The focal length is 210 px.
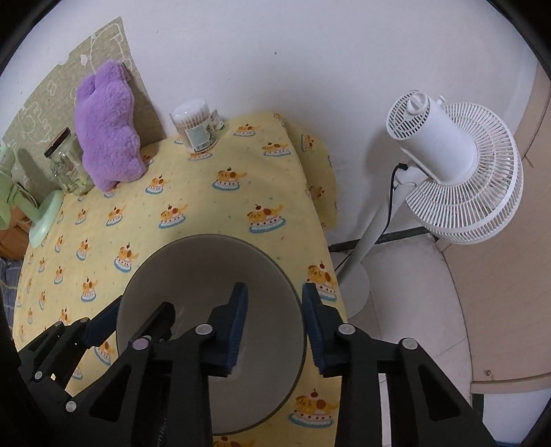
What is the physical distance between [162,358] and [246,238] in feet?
0.513

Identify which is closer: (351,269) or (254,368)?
(254,368)

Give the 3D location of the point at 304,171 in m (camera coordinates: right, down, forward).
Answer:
(0.063, -0.134, 0.421)

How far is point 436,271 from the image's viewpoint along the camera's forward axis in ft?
2.771

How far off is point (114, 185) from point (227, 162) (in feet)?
0.721

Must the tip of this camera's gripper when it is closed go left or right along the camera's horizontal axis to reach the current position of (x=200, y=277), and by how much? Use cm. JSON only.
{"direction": "left", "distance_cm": 5.2}

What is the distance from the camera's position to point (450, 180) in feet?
0.839

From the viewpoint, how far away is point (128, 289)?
0.119 metres

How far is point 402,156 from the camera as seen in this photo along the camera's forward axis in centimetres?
46.3

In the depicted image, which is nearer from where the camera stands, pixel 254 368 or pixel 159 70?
pixel 254 368

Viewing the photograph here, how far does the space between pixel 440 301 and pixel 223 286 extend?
110.1 centimetres

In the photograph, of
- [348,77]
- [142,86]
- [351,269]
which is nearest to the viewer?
[142,86]

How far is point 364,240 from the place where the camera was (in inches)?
21.04

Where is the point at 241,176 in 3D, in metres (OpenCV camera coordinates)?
(-0.040, -0.073, 0.253)

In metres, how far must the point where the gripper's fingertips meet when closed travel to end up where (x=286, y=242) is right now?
0.082

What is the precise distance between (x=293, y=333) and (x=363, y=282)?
854 mm

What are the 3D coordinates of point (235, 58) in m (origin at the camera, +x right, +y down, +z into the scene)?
(-0.062, -0.282, 0.247)

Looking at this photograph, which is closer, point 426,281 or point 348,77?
point 348,77

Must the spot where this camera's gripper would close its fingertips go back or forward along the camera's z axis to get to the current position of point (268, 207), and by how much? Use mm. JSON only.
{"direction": "forward", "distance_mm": 97}

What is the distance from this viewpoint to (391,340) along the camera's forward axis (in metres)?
0.736

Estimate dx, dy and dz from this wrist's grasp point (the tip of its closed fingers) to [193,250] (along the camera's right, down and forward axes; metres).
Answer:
(-0.056, -0.026, 0.006)

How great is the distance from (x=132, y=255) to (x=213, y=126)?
21.5 centimetres

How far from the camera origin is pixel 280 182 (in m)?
0.243

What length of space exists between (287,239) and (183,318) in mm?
119

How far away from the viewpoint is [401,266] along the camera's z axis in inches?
34.99

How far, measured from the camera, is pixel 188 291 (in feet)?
0.456

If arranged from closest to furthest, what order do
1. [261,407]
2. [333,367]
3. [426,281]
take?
[333,367]
[261,407]
[426,281]
